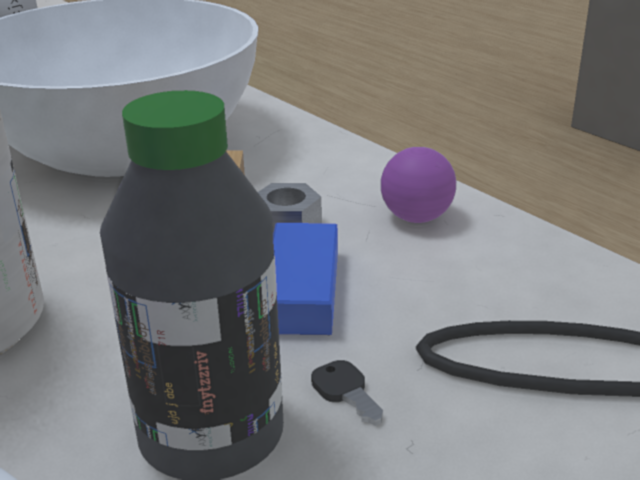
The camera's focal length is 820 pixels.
Need depth of the bottle at (193, 292) from the camera. Reply in plain English.
Answer:
Approximately 0.242 m.
The key at (346, 389) and the bowl at (109, 57): which one is nearer to the camera? Reply in plain English.
Answer:
Going with the key.
Please tell me whether the spot at (480, 417) or the spot at (396, 210) is farther from the camera. Reply in plain English.
Answer:
the spot at (396, 210)
What is the distance between the camera and the block at (305, 277)? Reply in plain English.
Answer:
Close to 0.358 m.
dist the bowl at (109, 57) to the bottle at (193, 292)? Reply in plain English.
Answer:
About 0.373 m, straight-line.
The spot at (280, 276) is it farther from camera than the spot at (391, 28)? Return a boolean.
Answer:
false
Give me the range from the camera to the spot at (525, 16). Reply in plain English.
Answer:
I'd estimate 3.051 m.
Which has the larger distance to the camera, the spot at (3, 213) or the spot at (378, 272)? Reply in plain English.
Answer:
The spot at (378, 272) is further away.
